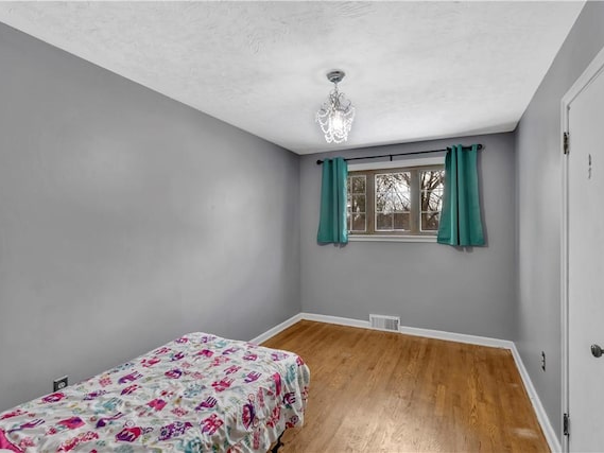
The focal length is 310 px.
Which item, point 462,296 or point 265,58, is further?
point 462,296

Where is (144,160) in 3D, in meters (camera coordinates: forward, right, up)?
(2.39, -1.20, 0.50)

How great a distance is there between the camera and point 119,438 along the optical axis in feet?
4.34

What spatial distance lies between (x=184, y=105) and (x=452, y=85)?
219 centimetres

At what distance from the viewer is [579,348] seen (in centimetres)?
157

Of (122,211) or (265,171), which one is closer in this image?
(122,211)

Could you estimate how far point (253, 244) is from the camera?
364cm

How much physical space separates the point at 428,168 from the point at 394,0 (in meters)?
2.80

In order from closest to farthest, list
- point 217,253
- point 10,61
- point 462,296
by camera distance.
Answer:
1. point 10,61
2. point 217,253
3. point 462,296

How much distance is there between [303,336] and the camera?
3963mm

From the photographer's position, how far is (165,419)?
1.46m

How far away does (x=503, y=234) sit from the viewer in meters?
3.55

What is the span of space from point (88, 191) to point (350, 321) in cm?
346

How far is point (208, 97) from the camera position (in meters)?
2.57

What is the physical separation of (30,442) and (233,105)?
2.50m

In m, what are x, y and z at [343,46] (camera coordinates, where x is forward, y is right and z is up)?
(1.82, 0.24, 1.05)

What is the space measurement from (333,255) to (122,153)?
2.96 meters

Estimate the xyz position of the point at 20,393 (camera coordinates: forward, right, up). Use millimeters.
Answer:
(1678, -1517, -898)

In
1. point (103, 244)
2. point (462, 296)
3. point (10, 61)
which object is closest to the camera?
point (10, 61)

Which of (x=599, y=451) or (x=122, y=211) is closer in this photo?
(x=599, y=451)

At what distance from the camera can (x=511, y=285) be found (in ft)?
11.6

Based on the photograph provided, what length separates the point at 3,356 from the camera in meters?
1.61

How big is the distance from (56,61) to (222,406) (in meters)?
2.18
